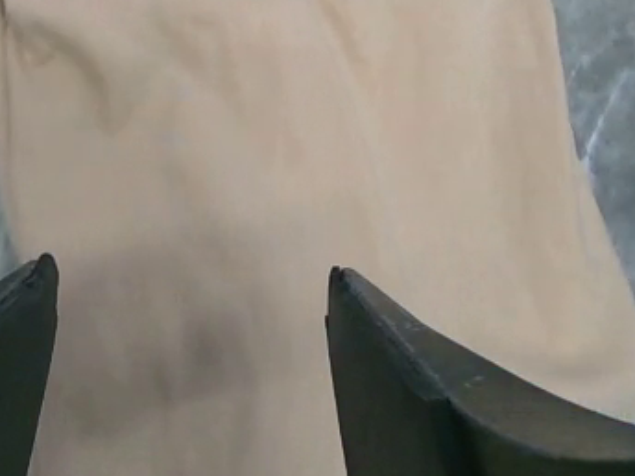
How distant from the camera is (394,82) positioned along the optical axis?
28.9 centimetres

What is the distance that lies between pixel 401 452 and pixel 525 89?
0.848ft

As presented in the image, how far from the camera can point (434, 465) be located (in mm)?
80

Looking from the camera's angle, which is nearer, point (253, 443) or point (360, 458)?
point (360, 458)

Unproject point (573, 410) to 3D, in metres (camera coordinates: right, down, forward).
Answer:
(0.027, 0.018, 0.082)

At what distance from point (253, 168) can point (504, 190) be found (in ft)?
0.399

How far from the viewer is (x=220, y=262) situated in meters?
0.243

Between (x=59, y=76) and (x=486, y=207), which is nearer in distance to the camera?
(x=59, y=76)

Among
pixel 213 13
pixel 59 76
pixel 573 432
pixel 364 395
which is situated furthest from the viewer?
pixel 213 13

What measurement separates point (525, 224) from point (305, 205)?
11.0 centimetres

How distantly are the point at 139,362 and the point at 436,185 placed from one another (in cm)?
14.2

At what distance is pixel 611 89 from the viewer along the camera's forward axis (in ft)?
1.374

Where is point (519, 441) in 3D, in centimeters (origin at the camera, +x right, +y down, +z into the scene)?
(1.7, 1.7, 6.4)

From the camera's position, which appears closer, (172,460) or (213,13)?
(172,460)

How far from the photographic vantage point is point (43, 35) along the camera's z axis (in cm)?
21.4

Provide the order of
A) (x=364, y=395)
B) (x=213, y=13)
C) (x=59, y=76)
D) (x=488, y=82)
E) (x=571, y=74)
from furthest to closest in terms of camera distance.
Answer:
(x=571, y=74) > (x=488, y=82) > (x=213, y=13) > (x=59, y=76) > (x=364, y=395)

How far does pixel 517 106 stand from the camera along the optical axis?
0.322 meters

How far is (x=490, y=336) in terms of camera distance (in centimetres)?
29.9

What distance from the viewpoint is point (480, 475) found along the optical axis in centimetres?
6.7

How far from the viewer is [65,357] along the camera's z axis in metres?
0.212

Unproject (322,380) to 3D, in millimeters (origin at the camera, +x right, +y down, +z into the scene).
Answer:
(1, 48, 251)

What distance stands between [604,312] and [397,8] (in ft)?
0.516

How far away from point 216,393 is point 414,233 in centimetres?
10.4
